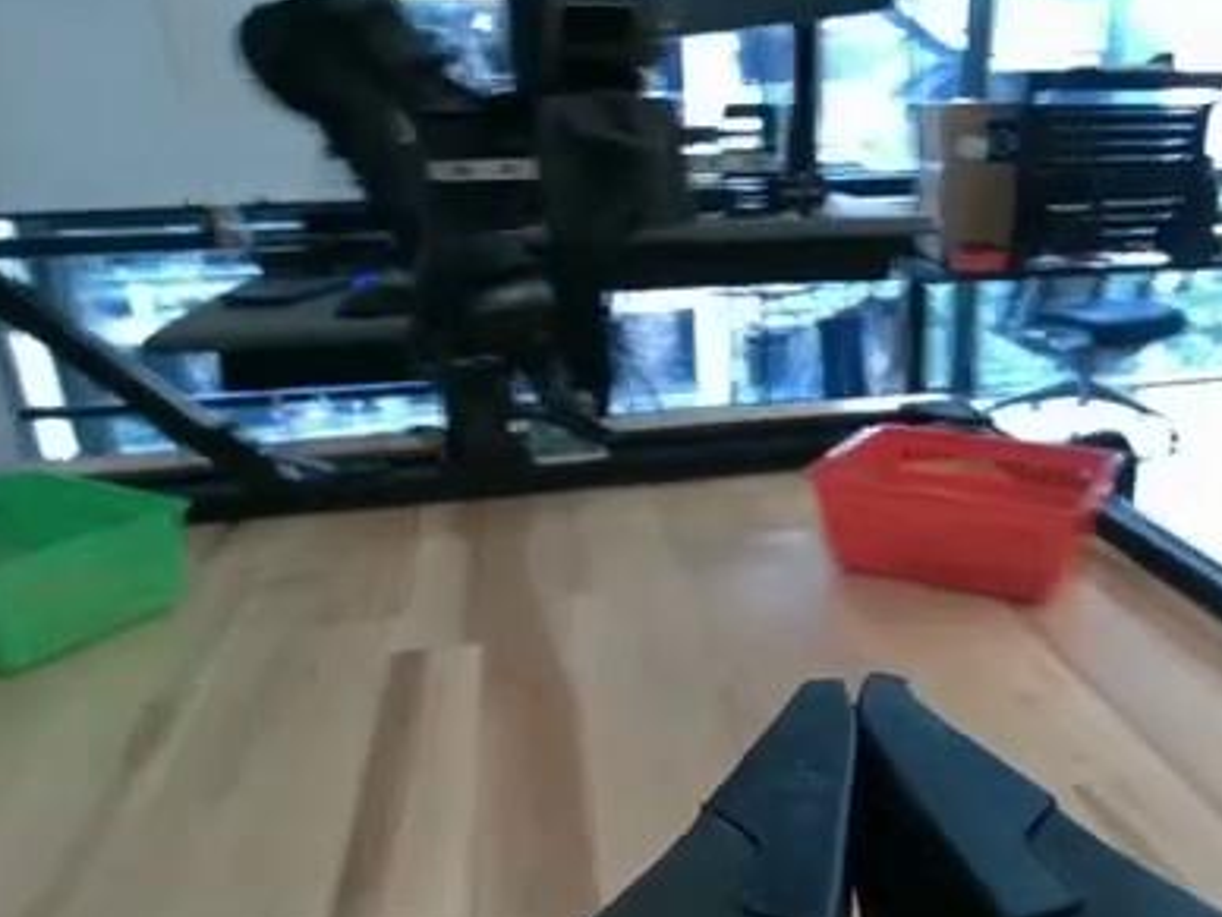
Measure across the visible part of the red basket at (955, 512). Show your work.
Actual span ≈ 14.5 cm
Opposite edges: (817, 495), (1092, 529)
Span in pixels = sqrt((1092 - 817)^2 + (529 - 495)^2) = 277 px
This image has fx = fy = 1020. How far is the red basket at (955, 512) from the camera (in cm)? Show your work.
Distance = focal length * actual span / span in pixels = 1020 * 14.5 / 277 = 53.4 cm
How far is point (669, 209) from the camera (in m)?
0.478
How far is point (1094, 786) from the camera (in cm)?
38.9
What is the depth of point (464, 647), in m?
0.506
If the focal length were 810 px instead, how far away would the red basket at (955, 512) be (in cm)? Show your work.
Distance = focal length * actual span / span in pixels = 810 * 14.5 / 277 = 42.4 cm
